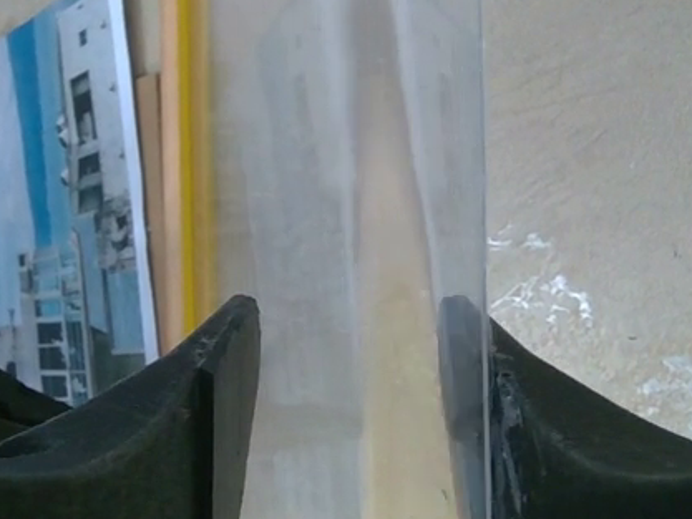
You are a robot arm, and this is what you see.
depth of the spot at pixel (561,503)
About 6.7 cm

I'd like to know which is nearer the camera: the spot at pixel (37,330) or the spot at pixel (226,292).
The spot at pixel (226,292)

Who's farther from the camera here, the spot at pixel (601,70) or the spot at pixel (133,508)?
The spot at pixel (601,70)

Estimate the distance between the camera and the spot at pixel (5,208).
About 52.6 cm

Estimate the distance between the camera and the spot at pixel (15,87).
About 51.1 cm

Measure the straight-line distance from the spot at pixel (15,87) to the spot at pixel (561,503).
About 53.3 cm

Say how far the spot at pixel (226,292) is from the spot at pixel (5,208).
About 24.5 cm

